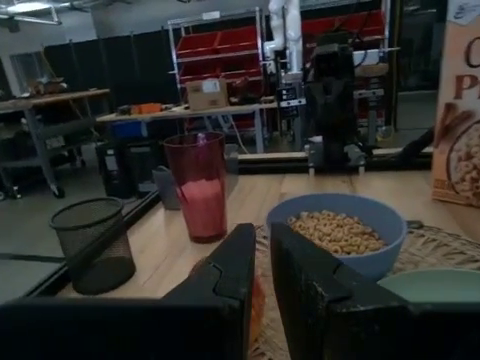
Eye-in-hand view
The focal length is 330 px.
- Compared to the blue bowl at (379, 216), is the box at (206, 90) more to the left or to the right in this photo?
[1] right
[2] left
- 2
- Does the blue bowl at (379, 216) lie farther from the camera than the box at (206, 90), or closer to it?
[1] closer
[2] farther
- 1
- Assuming the blue bowl at (379, 216) stays put, should the box at (206, 90) be carried down or up in the picture to reach it?
[1] down
[2] up
- 1
- Looking at this image, is the box at (206, 90) narrow enough for a gripper whose fingers open to 17 cm?
[1] Yes
[2] No
- 2
